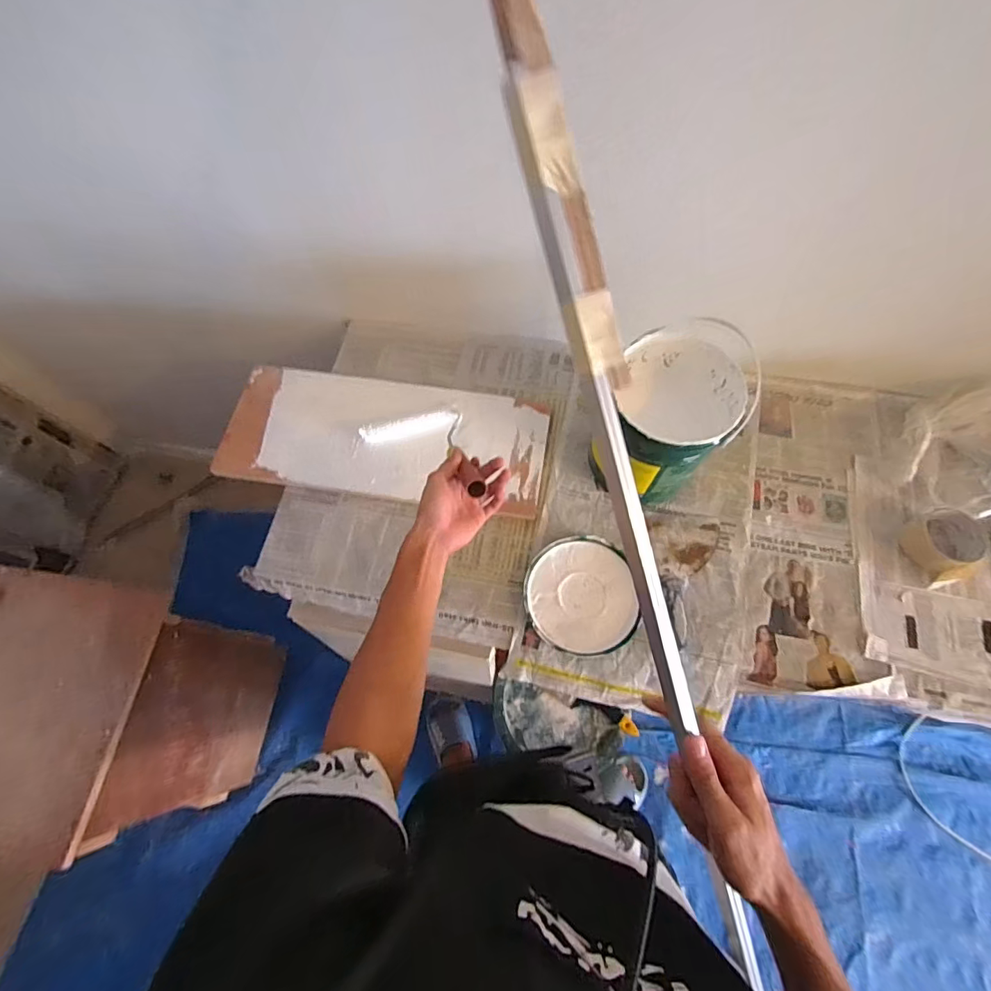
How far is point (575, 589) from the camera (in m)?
0.70
